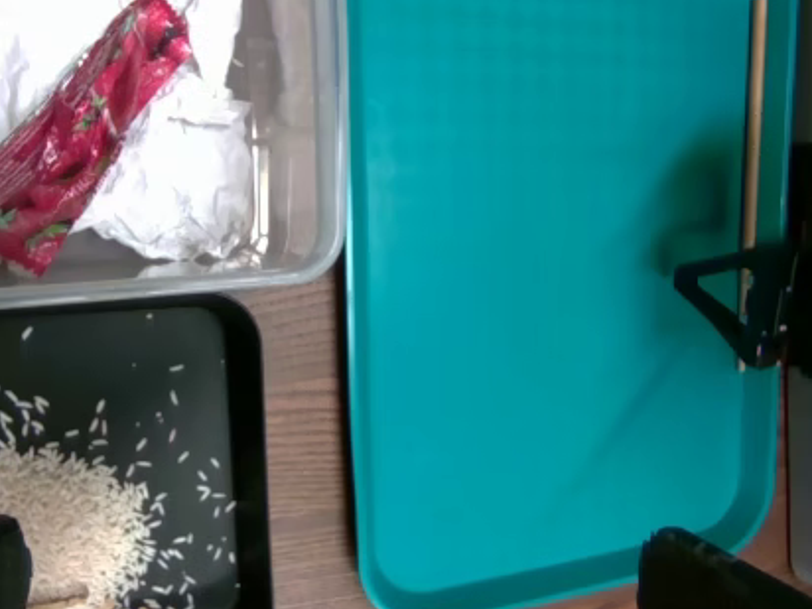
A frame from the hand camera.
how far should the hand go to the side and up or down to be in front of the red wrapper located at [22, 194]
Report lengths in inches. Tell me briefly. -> 4.6 in left and 0.5 in up, then it's aligned.
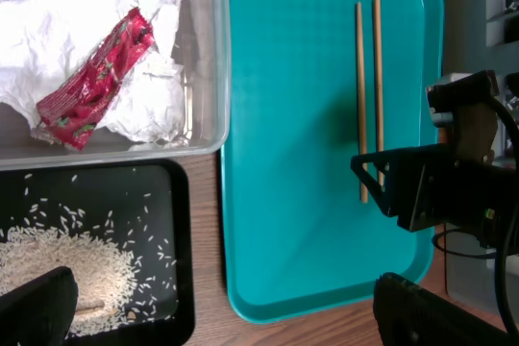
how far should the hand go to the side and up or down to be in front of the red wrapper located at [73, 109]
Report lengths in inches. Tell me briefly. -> 4.6 in left and 0.5 in up, then it's aligned.
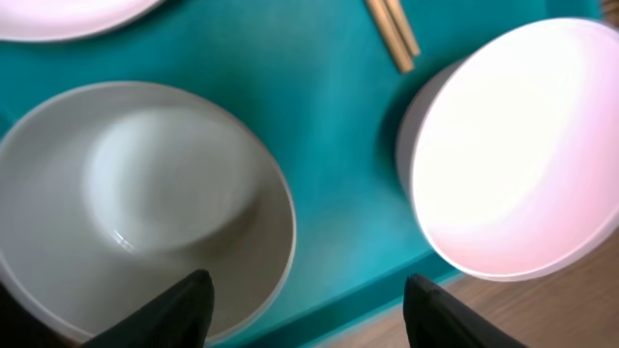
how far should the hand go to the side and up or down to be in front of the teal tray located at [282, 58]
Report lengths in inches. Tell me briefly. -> 0.5 in left and 2.2 in up, then it's aligned.
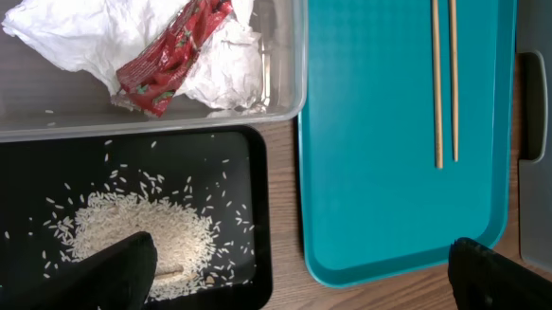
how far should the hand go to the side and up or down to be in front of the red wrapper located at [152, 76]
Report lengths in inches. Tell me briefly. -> 4.6 in left and 0.5 in up, then it's aligned.
